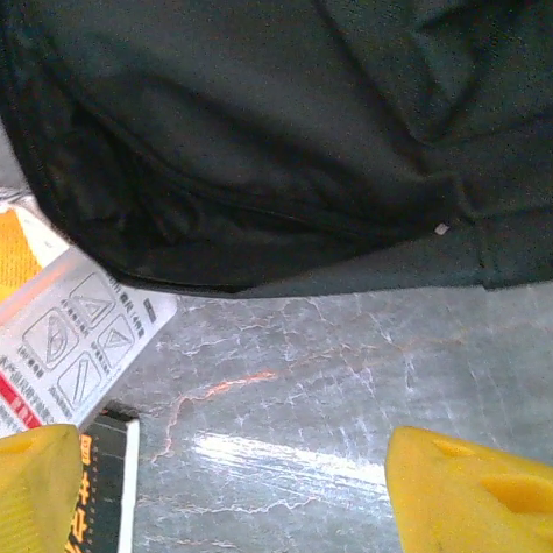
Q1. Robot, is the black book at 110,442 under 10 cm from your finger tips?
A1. No

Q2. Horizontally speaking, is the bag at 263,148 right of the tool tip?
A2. Yes

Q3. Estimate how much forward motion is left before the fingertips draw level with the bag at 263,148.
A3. 13.6 cm

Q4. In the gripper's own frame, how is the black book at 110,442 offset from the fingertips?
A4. Left by 9.1 cm, down by 18.5 cm and forward by 17.8 cm

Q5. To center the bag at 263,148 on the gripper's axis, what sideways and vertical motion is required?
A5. Right by 1.3 cm and up by 3.5 cm

